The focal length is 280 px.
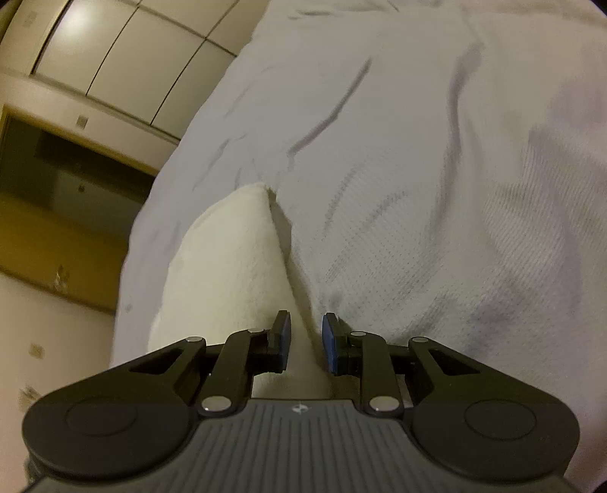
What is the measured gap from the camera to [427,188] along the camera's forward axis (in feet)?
0.51

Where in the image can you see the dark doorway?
(57, 182)

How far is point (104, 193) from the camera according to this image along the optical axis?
216.7 centimetres

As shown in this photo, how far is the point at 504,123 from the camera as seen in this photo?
0.12 m

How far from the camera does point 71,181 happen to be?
1.97 m

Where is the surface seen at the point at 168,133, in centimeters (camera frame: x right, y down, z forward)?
(-90.7, -87.4, 160.6)

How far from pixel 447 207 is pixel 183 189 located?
688 mm

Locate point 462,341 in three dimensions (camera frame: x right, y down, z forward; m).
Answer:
(0.079, 0.039, 0.116)

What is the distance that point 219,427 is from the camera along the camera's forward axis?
0.160ft

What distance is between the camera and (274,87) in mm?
455

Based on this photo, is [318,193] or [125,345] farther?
[125,345]

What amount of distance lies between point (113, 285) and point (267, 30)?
169.9 cm

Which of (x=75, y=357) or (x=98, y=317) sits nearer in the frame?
(x=75, y=357)

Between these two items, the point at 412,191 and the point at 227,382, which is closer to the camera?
the point at 227,382

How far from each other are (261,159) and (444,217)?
0.31 metres

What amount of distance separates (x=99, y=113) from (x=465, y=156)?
2.07 metres

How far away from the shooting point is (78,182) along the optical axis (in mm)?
2007

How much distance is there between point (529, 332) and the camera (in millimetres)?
92
